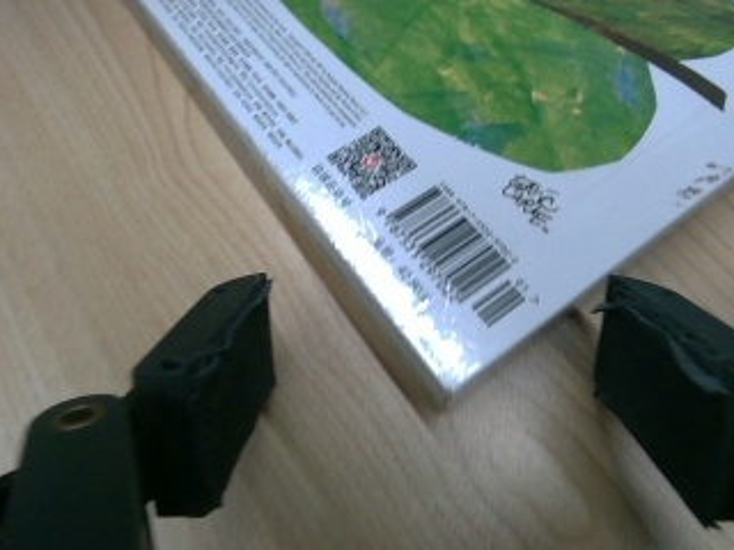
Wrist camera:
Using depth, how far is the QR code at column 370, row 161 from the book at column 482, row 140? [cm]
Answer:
2.6 cm
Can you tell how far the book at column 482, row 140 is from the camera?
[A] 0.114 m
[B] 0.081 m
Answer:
[A] 0.114 m
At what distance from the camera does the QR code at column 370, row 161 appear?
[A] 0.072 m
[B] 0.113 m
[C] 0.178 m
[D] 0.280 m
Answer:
[B] 0.113 m
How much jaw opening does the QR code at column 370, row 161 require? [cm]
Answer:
1.4 cm
